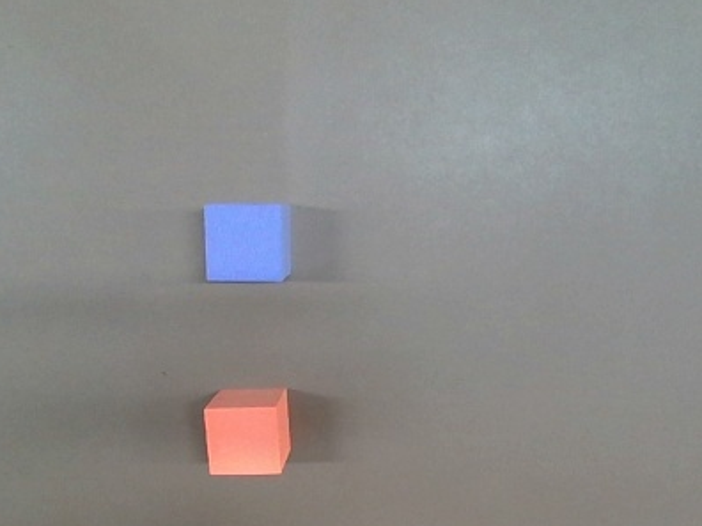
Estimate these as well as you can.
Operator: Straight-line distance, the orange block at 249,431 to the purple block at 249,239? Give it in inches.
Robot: 6.3 inches
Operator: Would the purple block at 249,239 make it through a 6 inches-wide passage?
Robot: Yes
